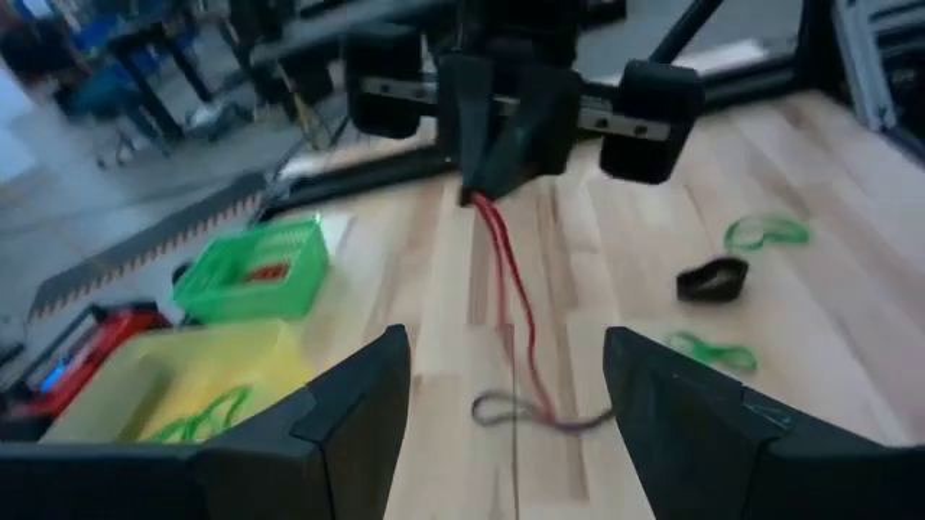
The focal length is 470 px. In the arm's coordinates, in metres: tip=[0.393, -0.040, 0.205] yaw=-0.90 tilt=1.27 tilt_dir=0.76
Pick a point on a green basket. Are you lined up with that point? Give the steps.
Green basket: pixel (217, 295)
Spot straight below the gripper: below the picture
Gap right in the picture: about -0.316 m
Gap up in the picture: about 0.275 m
Picture right, in the arm's axes = (cos(yaw), sin(yaw)) = (cos(-0.90), sin(-0.90)) = (0.622, -0.783)
Picture up, in the arm's axes = (-sin(yaw), cos(yaw)) = (0.783, 0.622)
Move = gap right * picture right + gap up * picture up = -0.316 * (0.622, -0.783) + 0.275 * (0.783, 0.622) = (0.019, 0.418) m
Target = tip + move = (0.393, -0.040) + (0.019, 0.418) = (0.412, 0.378) m
Length of the move = sqrt(0.019^2 + 0.418^2) = 0.418 m
Lined up (within 0.02 m)? 0.418 >= 0.02, so no
